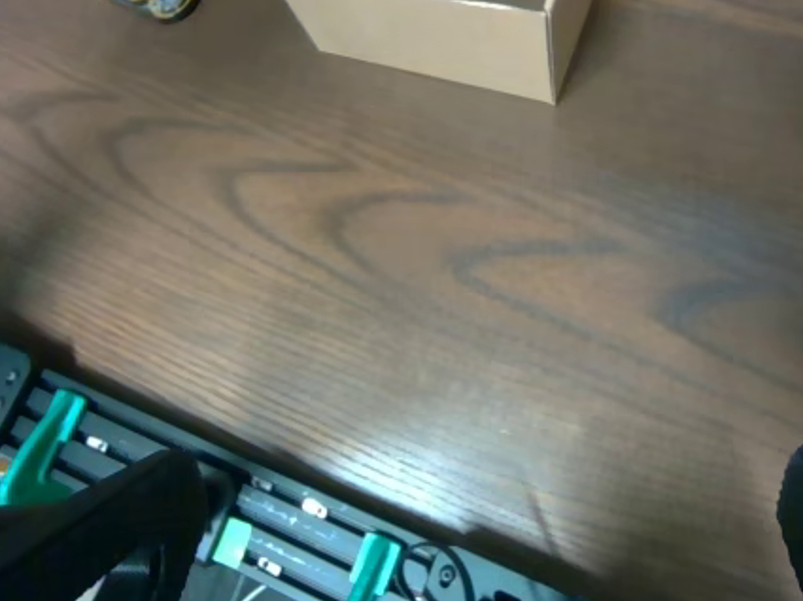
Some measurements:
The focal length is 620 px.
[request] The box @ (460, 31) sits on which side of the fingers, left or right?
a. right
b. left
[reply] b. left
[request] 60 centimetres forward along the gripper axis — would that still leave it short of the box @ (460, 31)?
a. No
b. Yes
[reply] a. No
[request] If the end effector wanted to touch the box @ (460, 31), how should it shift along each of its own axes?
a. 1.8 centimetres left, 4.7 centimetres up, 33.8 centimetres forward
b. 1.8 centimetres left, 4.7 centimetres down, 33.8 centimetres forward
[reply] a. 1.8 centimetres left, 4.7 centimetres up, 33.8 centimetres forward
